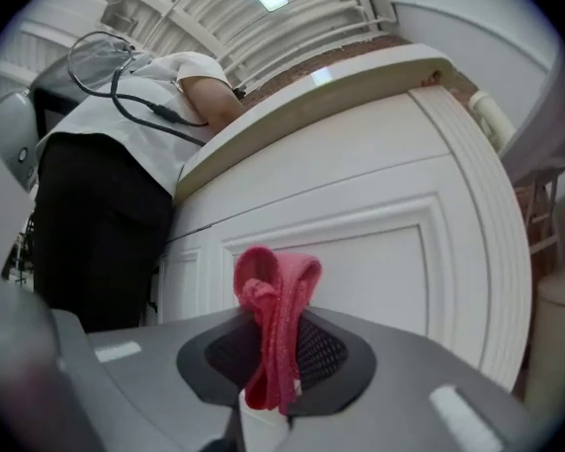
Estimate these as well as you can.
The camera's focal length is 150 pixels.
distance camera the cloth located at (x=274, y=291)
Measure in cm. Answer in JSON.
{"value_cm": 8.2}
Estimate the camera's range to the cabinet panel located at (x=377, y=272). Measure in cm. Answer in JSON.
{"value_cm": 9.8}
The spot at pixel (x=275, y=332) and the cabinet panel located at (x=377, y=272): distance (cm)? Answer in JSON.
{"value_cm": 8.4}
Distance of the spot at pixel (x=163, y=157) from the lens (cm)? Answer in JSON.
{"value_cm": 21.9}
